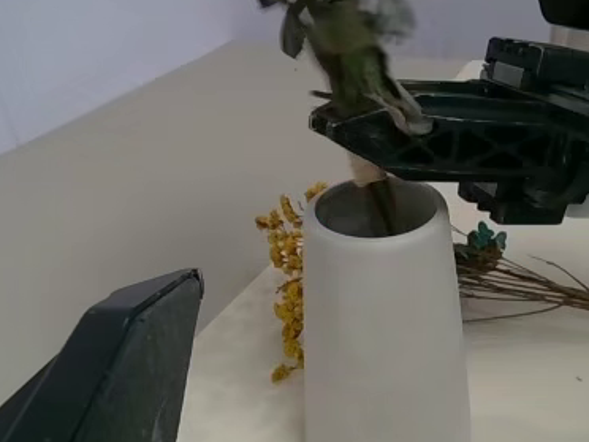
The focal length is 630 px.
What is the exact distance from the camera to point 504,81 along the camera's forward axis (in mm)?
224

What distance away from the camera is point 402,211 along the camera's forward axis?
0.806 feet

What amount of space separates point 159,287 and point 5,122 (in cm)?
67.1

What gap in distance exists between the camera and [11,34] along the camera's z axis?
0.676 metres

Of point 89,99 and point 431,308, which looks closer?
point 431,308

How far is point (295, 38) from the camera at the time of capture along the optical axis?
0.609 ft

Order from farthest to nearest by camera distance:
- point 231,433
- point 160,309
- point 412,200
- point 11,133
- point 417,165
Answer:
point 11,133, point 231,433, point 412,200, point 417,165, point 160,309

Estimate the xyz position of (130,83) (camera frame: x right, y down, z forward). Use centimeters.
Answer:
(-20.7, -17.6, 81.9)

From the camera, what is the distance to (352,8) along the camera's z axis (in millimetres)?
175

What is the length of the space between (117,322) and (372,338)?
6.53 inches

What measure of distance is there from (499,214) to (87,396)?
0.666ft

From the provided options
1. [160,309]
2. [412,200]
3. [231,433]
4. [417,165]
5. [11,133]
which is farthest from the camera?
[11,133]

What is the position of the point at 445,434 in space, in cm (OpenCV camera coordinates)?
(6.6, 9.4, 26.3)

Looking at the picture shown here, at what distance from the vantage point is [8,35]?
0.673 metres

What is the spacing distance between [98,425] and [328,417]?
0.677 ft

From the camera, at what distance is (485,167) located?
210 millimetres

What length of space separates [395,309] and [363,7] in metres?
0.107

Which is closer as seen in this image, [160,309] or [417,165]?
[160,309]

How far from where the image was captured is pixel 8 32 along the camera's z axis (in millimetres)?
672

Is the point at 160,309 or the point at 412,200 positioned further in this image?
the point at 412,200

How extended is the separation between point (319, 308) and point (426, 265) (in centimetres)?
4.6

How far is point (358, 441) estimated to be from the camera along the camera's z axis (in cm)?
25.6

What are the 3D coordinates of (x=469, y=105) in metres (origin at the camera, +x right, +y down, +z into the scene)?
(0.058, -0.038, 0.201)
